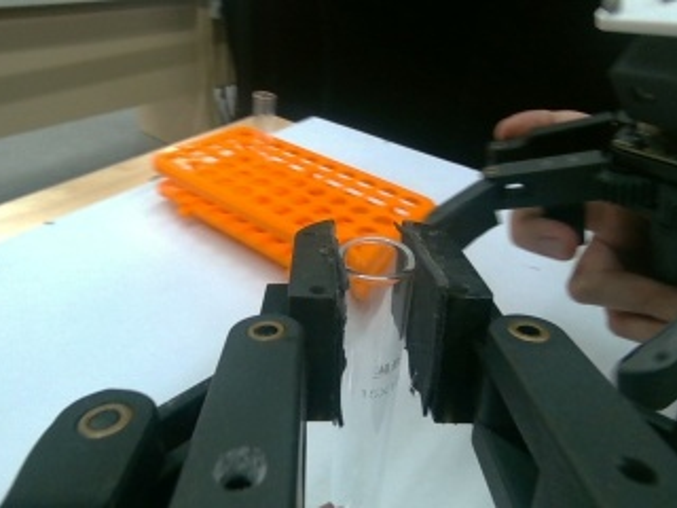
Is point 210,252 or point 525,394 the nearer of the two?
point 525,394

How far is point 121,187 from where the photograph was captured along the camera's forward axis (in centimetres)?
50.5

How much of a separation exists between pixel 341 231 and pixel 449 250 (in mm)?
253

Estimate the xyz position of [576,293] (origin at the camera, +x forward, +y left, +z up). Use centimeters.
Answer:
(22.6, -11.5, -1.9)

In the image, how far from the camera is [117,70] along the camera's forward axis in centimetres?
151.4

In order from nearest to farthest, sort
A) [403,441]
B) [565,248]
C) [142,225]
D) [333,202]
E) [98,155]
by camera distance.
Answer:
1. [565,248]
2. [403,441]
3. [333,202]
4. [142,225]
5. [98,155]

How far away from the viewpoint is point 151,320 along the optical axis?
32.3 cm

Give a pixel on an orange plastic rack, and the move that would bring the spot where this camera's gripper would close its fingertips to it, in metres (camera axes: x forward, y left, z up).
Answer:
(297,195), offset (0.275, 0.041, 0.051)

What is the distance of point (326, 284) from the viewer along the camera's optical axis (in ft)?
0.270

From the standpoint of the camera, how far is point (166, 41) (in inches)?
63.10

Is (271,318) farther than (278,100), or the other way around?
(278,100)

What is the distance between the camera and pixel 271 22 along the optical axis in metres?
1.355

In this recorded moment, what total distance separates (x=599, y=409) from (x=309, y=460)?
19.7 centimetres

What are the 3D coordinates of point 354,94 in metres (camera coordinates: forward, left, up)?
(1.355, -0.045, 0.471)

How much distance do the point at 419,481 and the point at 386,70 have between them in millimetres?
1181

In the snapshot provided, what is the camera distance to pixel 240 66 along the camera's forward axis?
144.5 cm

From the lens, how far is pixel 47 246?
1.245 feet

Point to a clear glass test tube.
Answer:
[373, 350]
